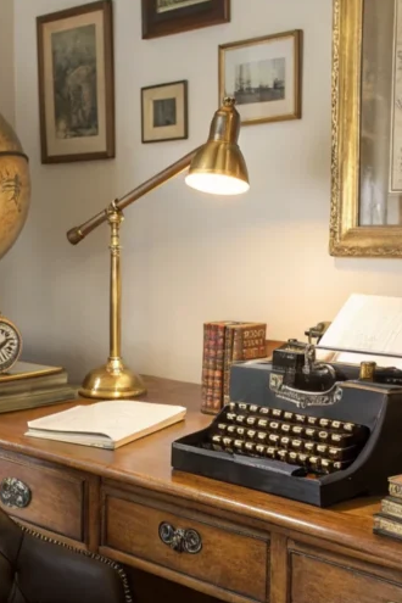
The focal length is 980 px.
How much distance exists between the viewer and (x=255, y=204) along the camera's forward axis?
2859mm

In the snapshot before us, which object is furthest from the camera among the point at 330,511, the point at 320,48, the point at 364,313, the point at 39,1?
the point at 39,1

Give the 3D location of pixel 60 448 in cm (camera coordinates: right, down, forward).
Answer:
(-32, 34, 219)

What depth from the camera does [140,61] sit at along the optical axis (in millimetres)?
3165

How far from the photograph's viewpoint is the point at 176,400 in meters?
2.72

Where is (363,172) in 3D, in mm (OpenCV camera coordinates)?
(415, -327, 2572)

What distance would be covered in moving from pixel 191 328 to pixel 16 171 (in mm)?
718

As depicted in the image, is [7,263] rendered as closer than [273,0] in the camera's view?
No

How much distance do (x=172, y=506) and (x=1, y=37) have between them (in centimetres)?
219

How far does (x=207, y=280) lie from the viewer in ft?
9.85

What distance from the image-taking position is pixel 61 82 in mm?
3412

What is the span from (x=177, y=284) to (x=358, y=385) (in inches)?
51.1

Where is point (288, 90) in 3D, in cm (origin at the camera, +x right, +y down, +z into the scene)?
(23, -57, 274)

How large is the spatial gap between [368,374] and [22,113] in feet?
6.83

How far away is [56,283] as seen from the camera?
11.4ft

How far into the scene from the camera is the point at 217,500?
5.94ft

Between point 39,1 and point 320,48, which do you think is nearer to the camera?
point 320,48

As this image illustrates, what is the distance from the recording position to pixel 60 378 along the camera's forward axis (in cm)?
275

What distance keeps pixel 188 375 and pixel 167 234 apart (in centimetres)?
45

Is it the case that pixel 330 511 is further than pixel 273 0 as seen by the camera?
No

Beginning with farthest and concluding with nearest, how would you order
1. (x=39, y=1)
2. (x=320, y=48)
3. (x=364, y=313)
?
(x=39, y=1) > (x=320, y=48) > (x=364, y=313)

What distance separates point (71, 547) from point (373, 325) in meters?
0.84

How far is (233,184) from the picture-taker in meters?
2.47
